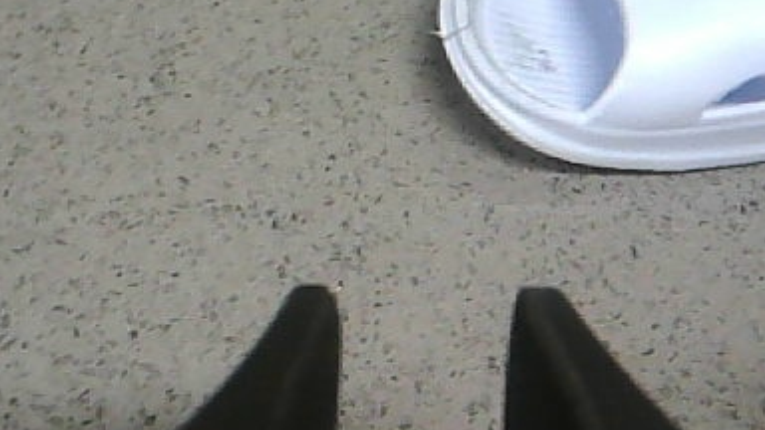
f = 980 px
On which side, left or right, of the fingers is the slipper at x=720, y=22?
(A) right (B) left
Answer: A
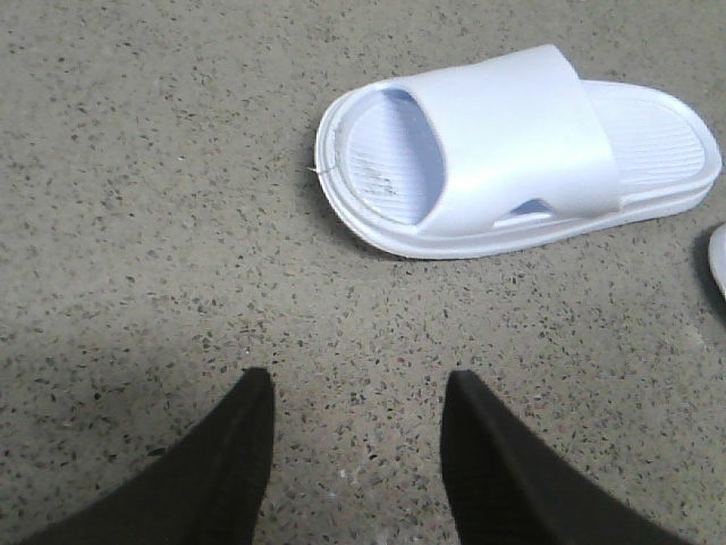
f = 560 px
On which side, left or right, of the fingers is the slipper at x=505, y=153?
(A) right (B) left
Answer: A
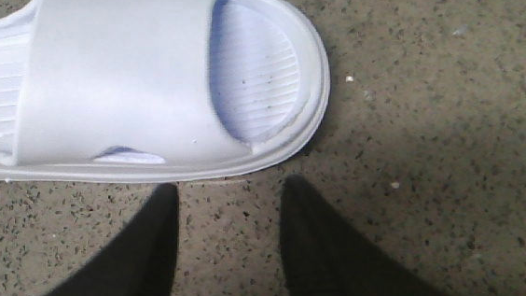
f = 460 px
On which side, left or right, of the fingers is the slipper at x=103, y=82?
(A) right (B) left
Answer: B
